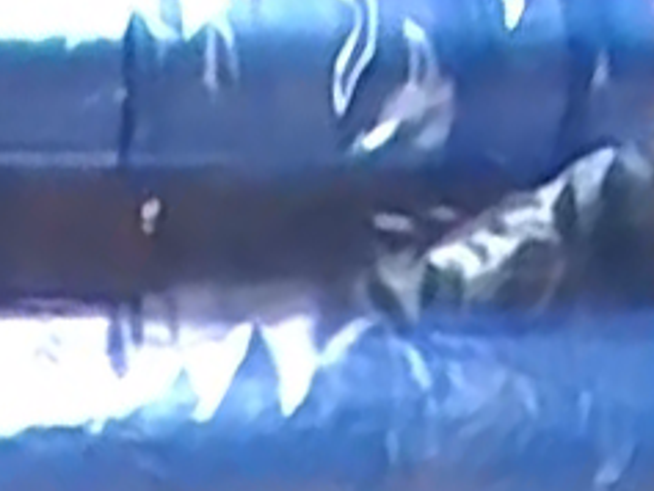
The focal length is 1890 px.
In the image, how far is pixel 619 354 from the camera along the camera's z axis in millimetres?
1935

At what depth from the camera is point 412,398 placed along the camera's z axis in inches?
71.98

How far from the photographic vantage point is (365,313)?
181.0 centimetres

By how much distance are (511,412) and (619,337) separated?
23.2 cm

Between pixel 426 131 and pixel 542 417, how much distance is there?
0.969 ft

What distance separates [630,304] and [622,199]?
14.8cm

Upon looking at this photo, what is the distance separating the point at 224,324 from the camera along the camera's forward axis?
5.666 ft

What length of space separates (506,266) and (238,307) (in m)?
0.29

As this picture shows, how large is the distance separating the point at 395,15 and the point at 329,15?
90 millimetres

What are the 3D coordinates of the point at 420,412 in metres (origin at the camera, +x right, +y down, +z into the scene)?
(0.089, 0.159, 1.810)

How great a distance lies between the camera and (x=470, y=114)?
1.83 meters

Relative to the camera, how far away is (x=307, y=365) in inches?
71.90

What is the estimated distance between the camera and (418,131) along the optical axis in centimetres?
184.2

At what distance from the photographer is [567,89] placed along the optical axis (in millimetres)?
1748

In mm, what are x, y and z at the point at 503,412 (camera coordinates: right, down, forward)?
(168, 160, 1836)

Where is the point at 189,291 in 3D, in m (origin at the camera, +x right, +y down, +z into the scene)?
(-0.126, 0.041, 1.725)

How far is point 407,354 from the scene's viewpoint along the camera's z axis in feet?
6.01

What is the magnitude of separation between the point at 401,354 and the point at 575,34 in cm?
34.5
